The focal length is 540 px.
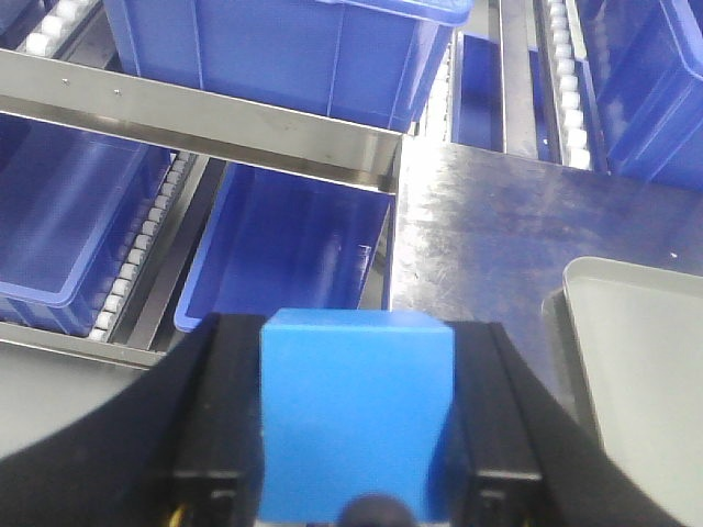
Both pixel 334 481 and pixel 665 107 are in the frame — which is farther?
pixel 665 107

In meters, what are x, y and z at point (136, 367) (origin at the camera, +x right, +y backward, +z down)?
(-0.386, -1.022, 0.246)

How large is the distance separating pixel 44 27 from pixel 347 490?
2.300 ft

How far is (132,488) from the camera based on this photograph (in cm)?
6.3

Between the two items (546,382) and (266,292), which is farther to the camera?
(266,292)

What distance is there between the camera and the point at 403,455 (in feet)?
0.32

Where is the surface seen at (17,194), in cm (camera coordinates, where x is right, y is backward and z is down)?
(-69.0, -115.8, -9.0)

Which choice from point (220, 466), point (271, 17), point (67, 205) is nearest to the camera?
point (220, 466)

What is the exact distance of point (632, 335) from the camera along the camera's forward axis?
41.4 cm

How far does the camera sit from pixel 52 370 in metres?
1.11

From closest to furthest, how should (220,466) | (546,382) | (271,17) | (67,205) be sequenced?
(220,466) < (546,382) < (271,17) < (67,205)

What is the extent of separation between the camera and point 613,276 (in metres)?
0.45

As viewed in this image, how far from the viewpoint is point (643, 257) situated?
0.49 m

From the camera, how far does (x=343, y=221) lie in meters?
1.24

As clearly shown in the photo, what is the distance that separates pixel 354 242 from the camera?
3.935 ft

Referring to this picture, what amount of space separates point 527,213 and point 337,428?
447 mm

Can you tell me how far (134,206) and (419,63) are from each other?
772mm

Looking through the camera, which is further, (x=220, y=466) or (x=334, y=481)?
(x=334, y=481)

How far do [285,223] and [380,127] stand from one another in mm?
652

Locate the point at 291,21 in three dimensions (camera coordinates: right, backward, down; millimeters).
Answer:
(-45, -490, -195)

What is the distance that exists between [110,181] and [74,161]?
0.364ft

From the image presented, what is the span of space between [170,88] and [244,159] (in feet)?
0.37

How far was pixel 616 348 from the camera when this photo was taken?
0.40 metres
